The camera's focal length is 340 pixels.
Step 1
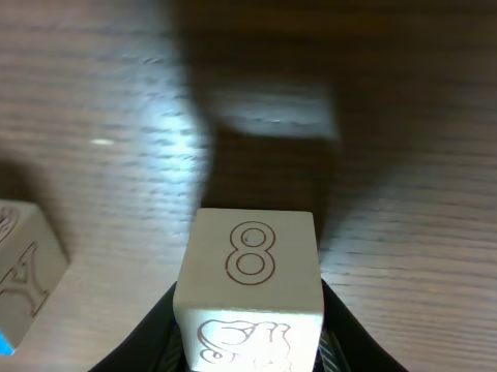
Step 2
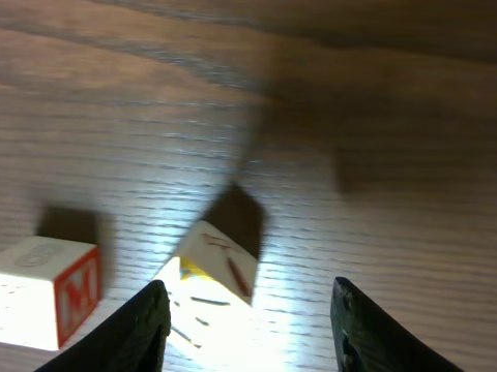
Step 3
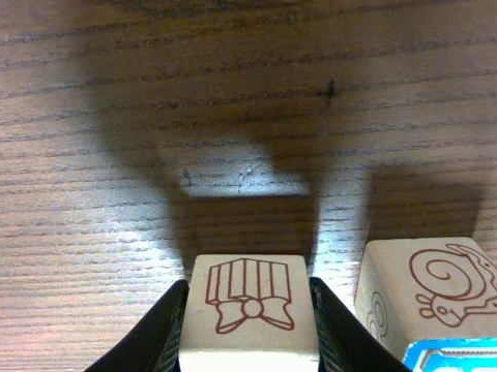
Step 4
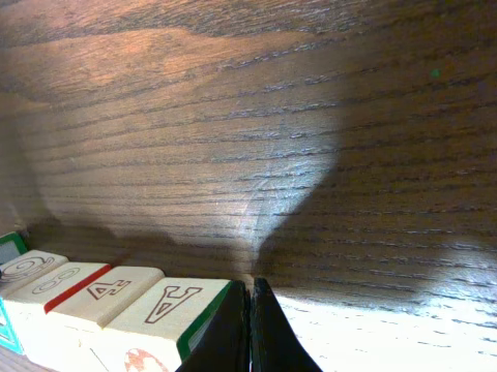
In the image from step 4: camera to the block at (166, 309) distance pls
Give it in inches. 3.9 in
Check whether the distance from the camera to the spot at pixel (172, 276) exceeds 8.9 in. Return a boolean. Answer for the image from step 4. False
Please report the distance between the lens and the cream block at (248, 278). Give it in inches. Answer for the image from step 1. 2.9 in
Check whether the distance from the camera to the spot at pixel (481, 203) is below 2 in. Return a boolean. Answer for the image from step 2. False
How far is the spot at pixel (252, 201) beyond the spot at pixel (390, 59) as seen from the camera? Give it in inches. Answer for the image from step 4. 1.0 in
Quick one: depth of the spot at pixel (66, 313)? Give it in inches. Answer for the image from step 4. 4.2 in
